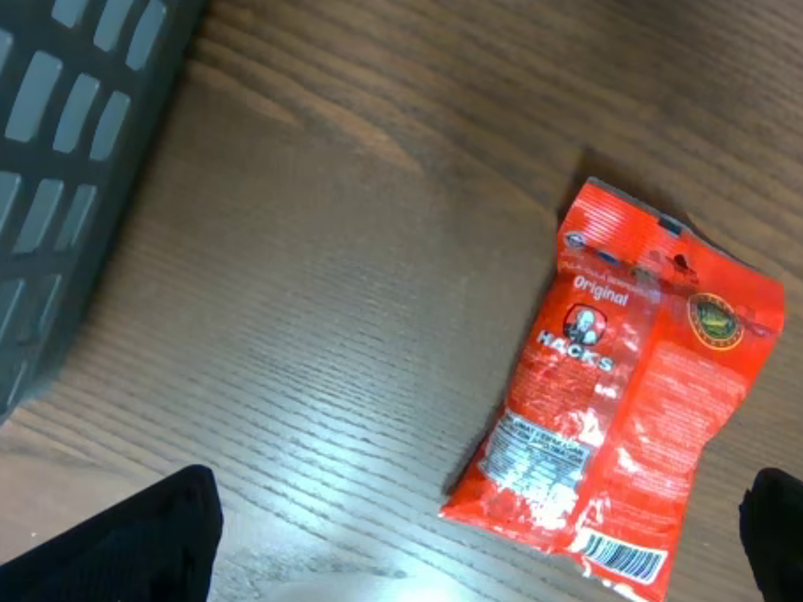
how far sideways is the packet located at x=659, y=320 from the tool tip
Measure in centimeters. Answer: right by 7.8 centimeters
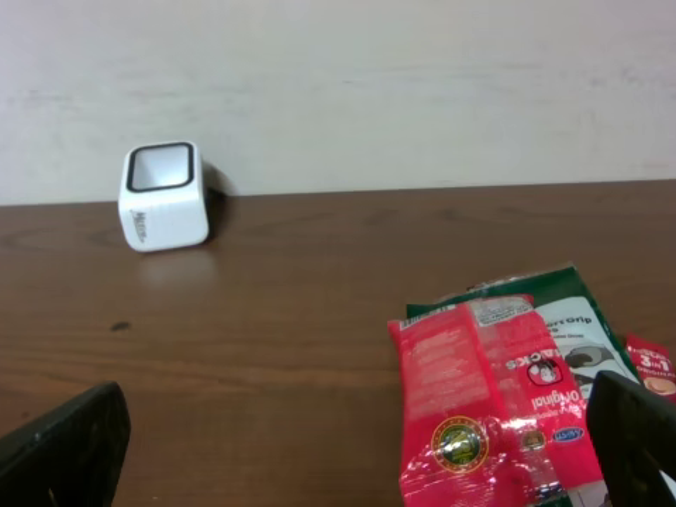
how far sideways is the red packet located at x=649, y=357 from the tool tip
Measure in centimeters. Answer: right by 20.8 centimeters
